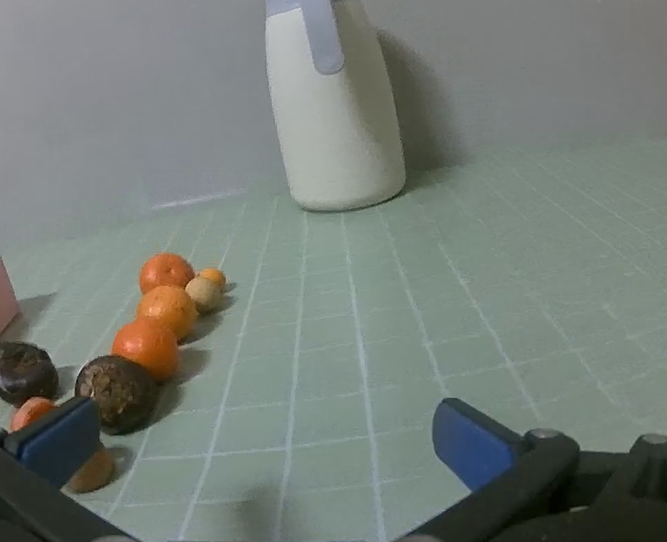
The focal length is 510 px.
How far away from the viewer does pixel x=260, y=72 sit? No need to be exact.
approximately 62 cm
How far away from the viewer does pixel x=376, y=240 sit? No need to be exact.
approximately 46 cm
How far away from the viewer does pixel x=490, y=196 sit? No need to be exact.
approximately 51 cm
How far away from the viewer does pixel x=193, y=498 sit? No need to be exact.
approximately 20 cm
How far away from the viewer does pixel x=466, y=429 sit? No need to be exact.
approximately 11 cm
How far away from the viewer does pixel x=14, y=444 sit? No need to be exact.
approximately 8 cm
